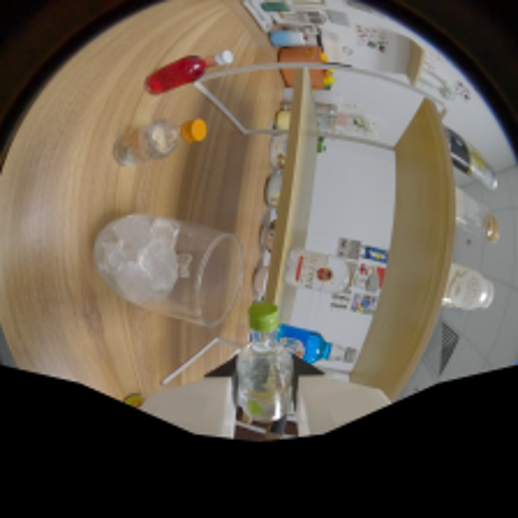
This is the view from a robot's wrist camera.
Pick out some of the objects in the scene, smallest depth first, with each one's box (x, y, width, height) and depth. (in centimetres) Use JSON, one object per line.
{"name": "glass jar", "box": [95, 215, 148, 111], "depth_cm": 10.2}
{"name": "clear bottle with orange cap", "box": [113, 118, 93, 48], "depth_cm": 12.0}
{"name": "wooden shelf", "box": [264, 69, 53, 252], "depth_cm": 17.4}
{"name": "clear bottle with white label", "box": [284, 250, 65, 44], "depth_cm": 18.6}
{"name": "blue bottle", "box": [278, 324, 55, 39], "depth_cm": 19.5}
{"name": "glass jar", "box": [264, 171, 18, 37], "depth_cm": 57.1}

